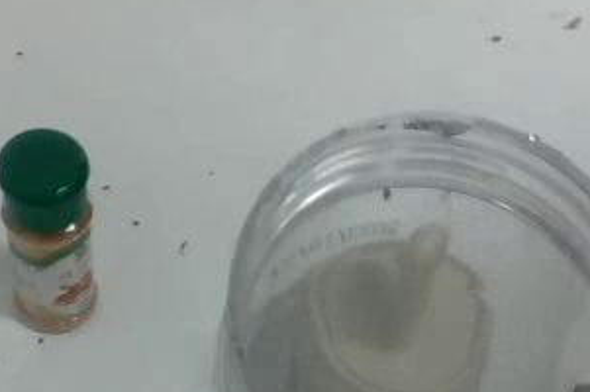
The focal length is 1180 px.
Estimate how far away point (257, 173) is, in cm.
59.5
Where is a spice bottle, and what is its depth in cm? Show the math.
Position in the image: (44, 165)
Opposite edges: (9, 233), (89, 228)
Apparent size = √((89 − 9)² + (233 − 228)²) = 80 px
Real size ≈ 3.2 cm
Distance = focal length × real size / apparent size = 1180 × 3.2 / 80 = 47.2 cm
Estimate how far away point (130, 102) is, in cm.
61.3
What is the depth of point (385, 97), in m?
0.626
